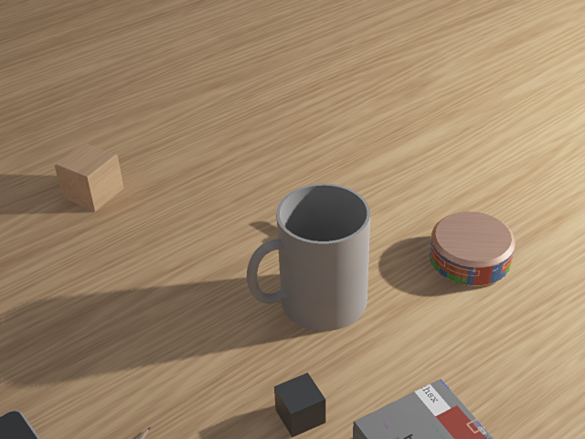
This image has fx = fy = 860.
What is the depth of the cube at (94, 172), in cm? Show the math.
True size ≈ 8.3 cm
Edges: (62, 197), (117, 156)
Size in pixels = √((117 − 62)² + (197 − 156)²) = 69 px
Depth = focal length × true size ÷ size in pixels = 860 × 8.3 ÷ 69 = 103.4 cm
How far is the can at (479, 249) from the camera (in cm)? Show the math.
True size ≈ 8.3 cm
Edges: (431, 242), (513, 255)
Size in pixels = √((513 − 431)² + (255 − 242)²) = 83 px
Depth = focal length × true size ÷ size in pixels = 860 × 8.3 ÷ 83 = 86.0 cm
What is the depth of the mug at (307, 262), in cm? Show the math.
True size ≈ 13.9 cm
Edges: (305, 327), (310, 184)
Size in pixels = √((310 − 305)² + (327 − 184)²) = 143 px
Depth = focal length × true size ÷ size in pixels = 860 × 13.9 ÷ 143 = 83.6 cm
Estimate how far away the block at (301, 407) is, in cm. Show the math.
True size ≈ 4.5 cm
Edges: (290, 380), (310, 428)
Size in pixels = √((310 − 290)² + (428 − 380)²) = 52 px
Depth = focal length × true size ÷ size in pixels = 860 × 4.5 ÷ 52 = 74.4 cm
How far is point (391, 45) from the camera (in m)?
1.263
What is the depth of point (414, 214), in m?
0.970
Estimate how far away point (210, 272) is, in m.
0.909
